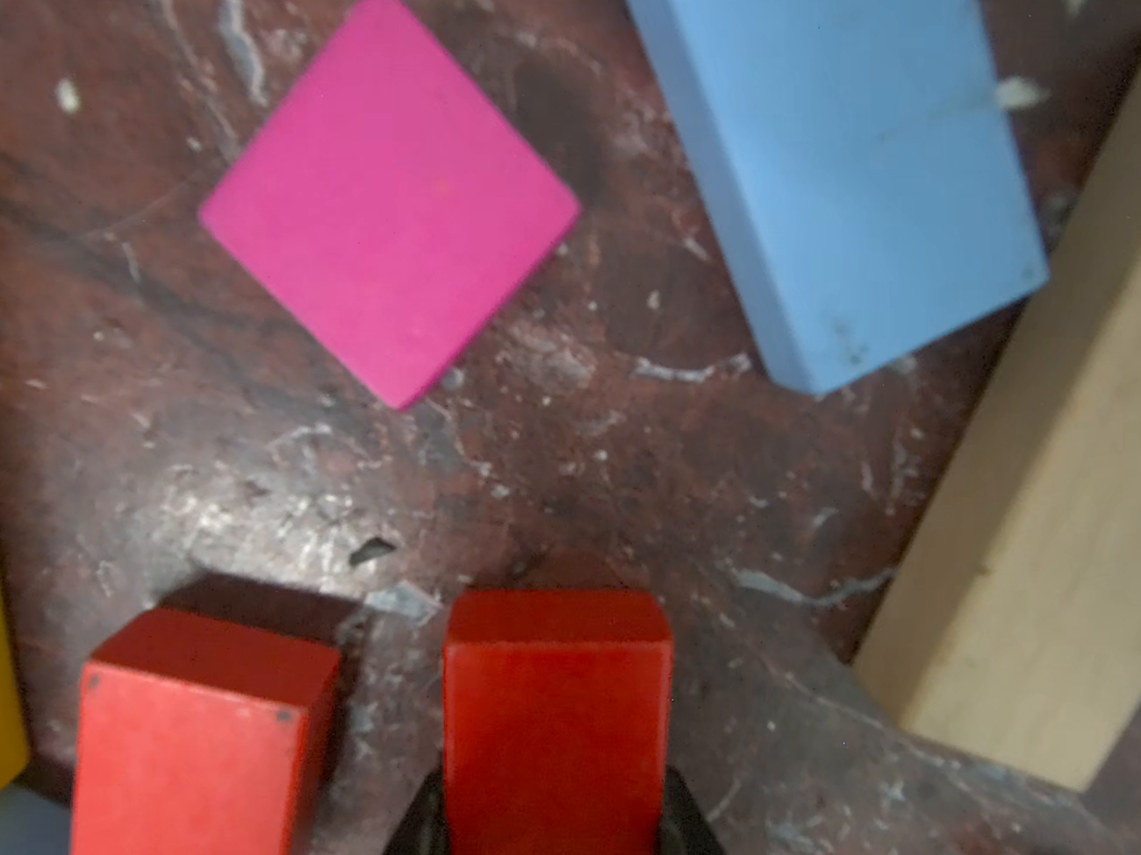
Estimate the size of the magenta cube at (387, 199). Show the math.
True size: about 3.0 cm
Opposite edges: (284, 306), (487, 97)
Size in pixels = sqrt((487 - 284)^2 + (306 - 97)^2) = 291 px
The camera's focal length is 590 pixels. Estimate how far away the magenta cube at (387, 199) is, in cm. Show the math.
Distance from the camera = focal length * true size / size in pixels = 590 * 3.0 / 291 = 6.1 cm
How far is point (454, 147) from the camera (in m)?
0.063
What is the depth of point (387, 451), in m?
0.085
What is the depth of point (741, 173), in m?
0.064
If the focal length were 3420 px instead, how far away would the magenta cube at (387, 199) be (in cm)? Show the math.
Distance from the camera = focal length * true size / size in pixels = 3420 * 3.0 / 291 = 35.3 cm
